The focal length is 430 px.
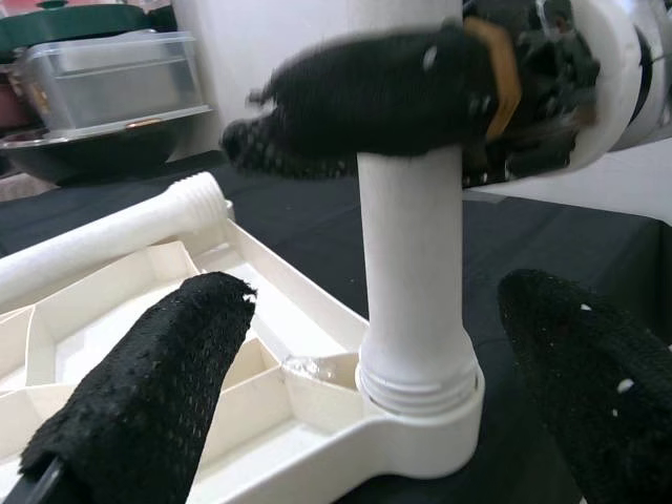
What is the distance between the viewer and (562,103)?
11.5 centimetres

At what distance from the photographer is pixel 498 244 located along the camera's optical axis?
1.232ft

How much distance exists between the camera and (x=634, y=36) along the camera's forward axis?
0.405 ft

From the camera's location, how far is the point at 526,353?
89 mm

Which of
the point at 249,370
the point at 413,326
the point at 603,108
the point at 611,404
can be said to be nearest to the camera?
the point at 611,404

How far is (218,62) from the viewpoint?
2.577 feet

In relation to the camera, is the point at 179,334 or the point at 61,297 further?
the point at 61,297

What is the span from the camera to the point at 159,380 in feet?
0.205

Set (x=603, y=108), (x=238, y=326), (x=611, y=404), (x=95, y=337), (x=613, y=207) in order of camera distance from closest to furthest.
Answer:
(x=611, y=404)
(x=238, y=326)
(x=603, y=108)
(x=95, y=337)
(x=613, y=207)

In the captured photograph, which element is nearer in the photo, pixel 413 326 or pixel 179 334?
pixel 179 334

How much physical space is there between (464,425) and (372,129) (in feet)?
0.460

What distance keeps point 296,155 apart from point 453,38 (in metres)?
0.046

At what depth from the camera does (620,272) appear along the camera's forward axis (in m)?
0.320

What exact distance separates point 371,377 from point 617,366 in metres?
0.134

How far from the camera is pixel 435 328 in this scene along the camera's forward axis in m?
0.173

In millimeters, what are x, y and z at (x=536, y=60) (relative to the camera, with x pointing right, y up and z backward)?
(53, 50, -110)

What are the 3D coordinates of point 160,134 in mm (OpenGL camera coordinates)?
(-327, 222, -801)

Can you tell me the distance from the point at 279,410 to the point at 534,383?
0.165 meters

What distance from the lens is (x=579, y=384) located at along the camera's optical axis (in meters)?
0.071

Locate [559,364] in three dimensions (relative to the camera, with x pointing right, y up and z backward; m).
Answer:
(0.041, -0.020, -0.077)

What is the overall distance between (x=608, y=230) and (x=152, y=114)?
29.61 inches

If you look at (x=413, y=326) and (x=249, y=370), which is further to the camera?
(x=249, y=370)

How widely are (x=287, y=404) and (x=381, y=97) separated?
0.583 feet
